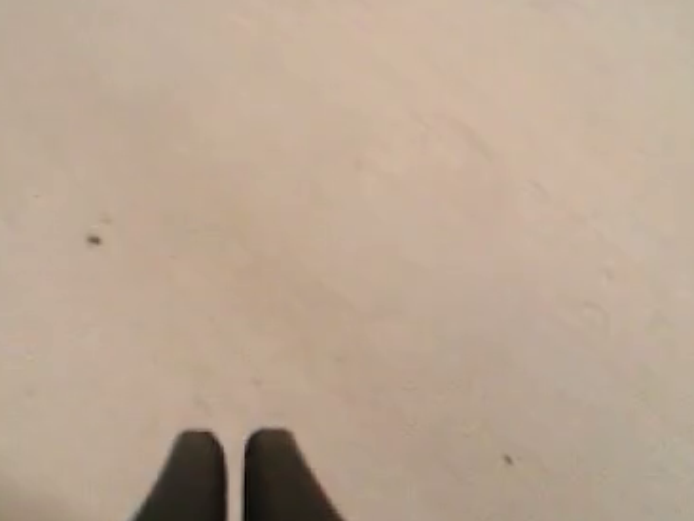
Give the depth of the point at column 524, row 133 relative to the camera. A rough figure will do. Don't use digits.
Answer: two hundred two millimetres
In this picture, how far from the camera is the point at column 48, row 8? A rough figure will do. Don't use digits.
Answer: one hundred eighty-five millimetres
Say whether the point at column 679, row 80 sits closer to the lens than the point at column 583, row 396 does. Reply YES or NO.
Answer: NO
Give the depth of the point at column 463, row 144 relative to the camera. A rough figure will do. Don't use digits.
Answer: one hundred ninety-eight millimetres
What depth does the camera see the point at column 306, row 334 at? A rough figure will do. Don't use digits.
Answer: one hundred seventy-eight millimetres
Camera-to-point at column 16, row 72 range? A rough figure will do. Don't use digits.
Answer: one hundred eighty millimetres
